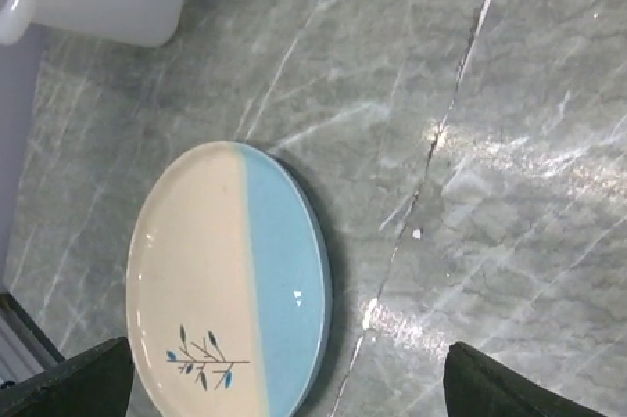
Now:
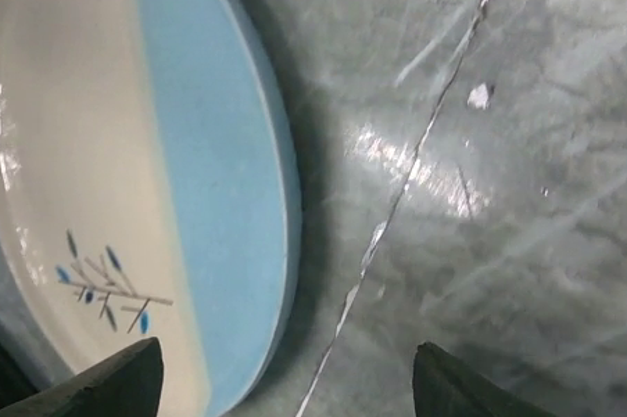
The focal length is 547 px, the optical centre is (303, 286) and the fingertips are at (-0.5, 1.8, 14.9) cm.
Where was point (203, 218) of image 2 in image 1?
[274, 306]
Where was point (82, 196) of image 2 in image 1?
[196, 301]
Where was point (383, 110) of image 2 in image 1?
[374, 242]
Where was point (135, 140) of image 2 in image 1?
[236, 266]
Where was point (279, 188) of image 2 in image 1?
[321, 282]
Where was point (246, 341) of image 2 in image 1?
[294, 380]
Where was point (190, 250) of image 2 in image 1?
[265, 326]
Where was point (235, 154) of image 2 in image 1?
[296, 267]
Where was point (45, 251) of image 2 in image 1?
[161, 341]
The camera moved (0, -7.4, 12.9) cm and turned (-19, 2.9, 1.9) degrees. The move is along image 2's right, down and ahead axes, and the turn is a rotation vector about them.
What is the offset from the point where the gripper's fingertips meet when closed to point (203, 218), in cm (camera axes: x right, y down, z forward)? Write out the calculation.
Match in image 1: (274, 306)
Lens distortion: small
Without the rotation = (274, 306) rotated by (19, -2.9, -1.9) degrees = (242, 121)
Shift in y = 121 - 218 = -97 px
Pixels from centre = 121 - 286 = -165 px
Depth = (focal length × move down - pixels from centre × move ahead) / shift = (547 × (-7.4) - (-165) × 12.9) / (-97) = (-4047.8 - (-2128.5)) / (-97) = -1919.3 / (-97) = 19.8 cm
Right of the camera = (x - centre x) × depth / focal length = (203 - 303) × 19.8 / 547 = -3.6 cm
Down from the camera = (y - centre y) × depth / focal length = (218 - 286) × 19.8 / 547 = -2.5 cm
From the fingertips = (right, down, depth) - fingertips = (-3.6, -2.5, 19.8) - (-0.5, 1.8, 14.9) = (-3.1, -4.3, 4.9) cm
If I closed now, would that point be between the fingertips? no
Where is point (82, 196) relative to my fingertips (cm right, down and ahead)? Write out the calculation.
Match in image 1: (196, 301)
Lens distortion: small
Without the rotation = (196, 301) rotated by (19, -2.9, -1.9) degrees = (158, 118)
Shift in y = 118 - 196 = -78 px
Pixels from centre = 118 - 286 = -168 px
Depth = (focal length × move down - pixels from centre × move ahead) / shift = (547 × (-7.4) - (-168) × 12.9) / (-78) = (-4047.8 - (-2167.2)) / (-78) = -1880.6 / (-78) = 24.1 cm
Right of the camera = (x - centre x) × depth / focal length = (82 - 303) × 24.1 / 547 = -9.7 cm
Down from the camera = (y - centre y) × depth / focal length = (196 - 286) × 24.1 / 547 = -4.0 cm
From the fingertips = (right, down, depth) - fingertips = (-9.7, -4.0, 24.1) - (-0.5, 1.8, 14.9) = (-9.2, -5.8, 9.2) cm
If I closed now, would that point be between the fingertips? no
